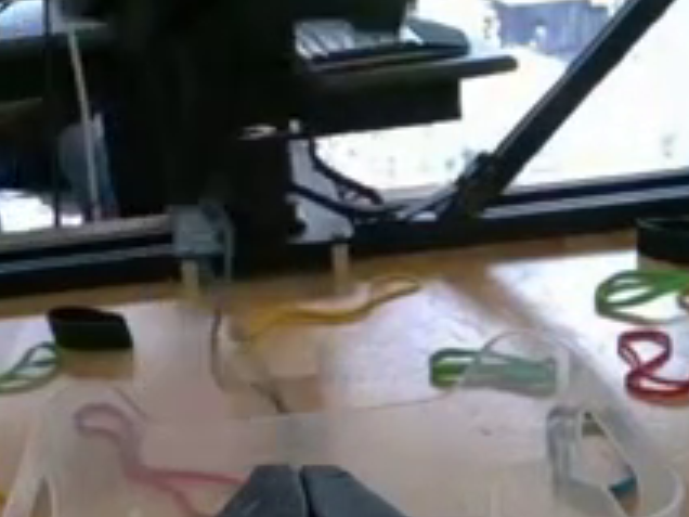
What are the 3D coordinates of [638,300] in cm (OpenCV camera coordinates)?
(17.1, 2.6, 65.0)

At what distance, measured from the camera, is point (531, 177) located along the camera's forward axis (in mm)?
822

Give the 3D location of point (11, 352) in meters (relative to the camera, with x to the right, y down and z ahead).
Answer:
(-0.211, 0.059, 0.642)

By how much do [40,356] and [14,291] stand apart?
0.13 meters

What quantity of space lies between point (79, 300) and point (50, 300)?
23 millimetres

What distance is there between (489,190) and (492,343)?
0.656 feet

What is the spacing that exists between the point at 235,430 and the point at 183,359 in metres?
0.11

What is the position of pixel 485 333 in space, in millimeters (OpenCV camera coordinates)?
(79, 44, 619)

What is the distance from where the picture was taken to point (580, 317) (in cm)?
63.1

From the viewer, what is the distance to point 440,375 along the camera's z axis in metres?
0.57

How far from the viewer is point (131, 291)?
73.7 centimetres

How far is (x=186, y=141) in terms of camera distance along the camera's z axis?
46.5 cm

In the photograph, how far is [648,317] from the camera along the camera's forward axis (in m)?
0.62

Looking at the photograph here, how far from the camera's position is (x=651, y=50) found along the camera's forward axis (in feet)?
2.69

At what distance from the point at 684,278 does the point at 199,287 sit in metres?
0.31

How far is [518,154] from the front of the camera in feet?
2.51

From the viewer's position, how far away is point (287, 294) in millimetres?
706

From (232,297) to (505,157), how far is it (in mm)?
217
